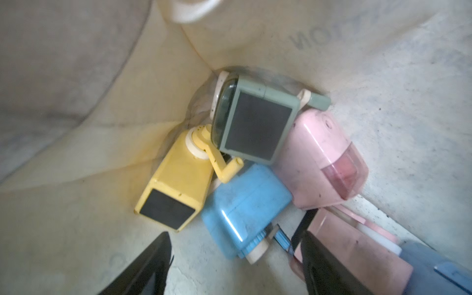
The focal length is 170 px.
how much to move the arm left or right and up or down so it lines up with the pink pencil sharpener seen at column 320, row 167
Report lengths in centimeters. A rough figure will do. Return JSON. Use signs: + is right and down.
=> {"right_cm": 7, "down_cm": -1}
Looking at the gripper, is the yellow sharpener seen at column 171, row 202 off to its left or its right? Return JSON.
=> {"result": "left"}
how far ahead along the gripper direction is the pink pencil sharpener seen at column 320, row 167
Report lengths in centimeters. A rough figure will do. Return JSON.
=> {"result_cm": 6}
